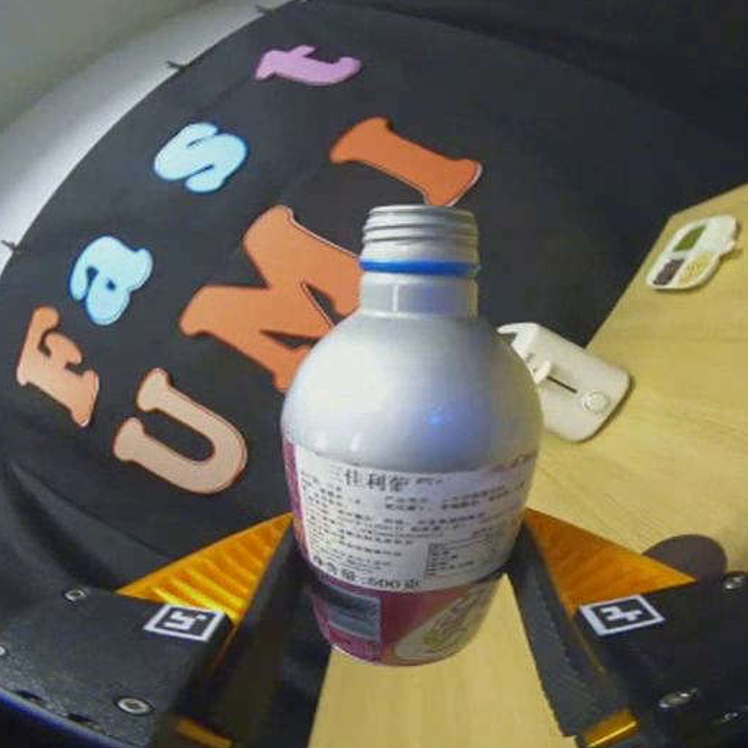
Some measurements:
width (the bottle) (cm) = 6.0
more remote of the bottle and the small white dish = small white dish
the bottle seen at (x=412, y=448) to the small white dish seen at (x=692, y=252) straight line (cm) = 59.2
